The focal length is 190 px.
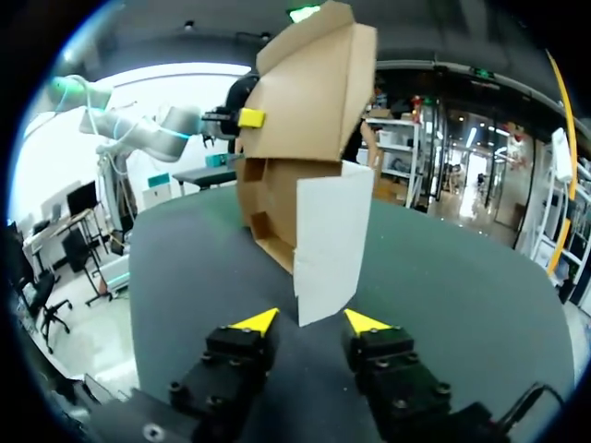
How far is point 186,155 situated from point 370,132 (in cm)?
255.5

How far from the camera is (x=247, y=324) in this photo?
3.73 inches

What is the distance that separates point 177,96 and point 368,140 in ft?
9.418

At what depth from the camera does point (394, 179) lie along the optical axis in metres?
2.513

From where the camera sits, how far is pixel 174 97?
1.815 m

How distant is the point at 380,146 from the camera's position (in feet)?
7.568

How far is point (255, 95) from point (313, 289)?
27.9cm

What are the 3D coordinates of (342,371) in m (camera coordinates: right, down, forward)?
(0.027, 0.109, 0.128)

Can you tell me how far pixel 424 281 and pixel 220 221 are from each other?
1.365 feet

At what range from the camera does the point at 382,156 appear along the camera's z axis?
233.7cm

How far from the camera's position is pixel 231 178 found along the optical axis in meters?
1.339

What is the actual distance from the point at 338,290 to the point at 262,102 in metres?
0.250

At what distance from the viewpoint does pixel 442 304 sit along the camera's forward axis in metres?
0.188

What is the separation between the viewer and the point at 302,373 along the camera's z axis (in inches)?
5.00

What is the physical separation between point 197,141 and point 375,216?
300.0cm

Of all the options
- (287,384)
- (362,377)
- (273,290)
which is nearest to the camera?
(362,377)

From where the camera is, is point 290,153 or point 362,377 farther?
point 290,153

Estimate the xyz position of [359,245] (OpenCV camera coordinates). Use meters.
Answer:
(0.047, 0.008, 0.173)

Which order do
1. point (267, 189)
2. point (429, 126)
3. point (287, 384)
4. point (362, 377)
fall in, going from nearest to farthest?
point (362, 377) < point (287, 384) < point (267, 189) < point (429, 126)

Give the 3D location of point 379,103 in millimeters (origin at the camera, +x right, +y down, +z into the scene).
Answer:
(985, -1844, 2077)

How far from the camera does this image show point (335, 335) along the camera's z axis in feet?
0.535

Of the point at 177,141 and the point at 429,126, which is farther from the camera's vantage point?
the point at 429,126

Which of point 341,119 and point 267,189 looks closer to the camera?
point 341,119
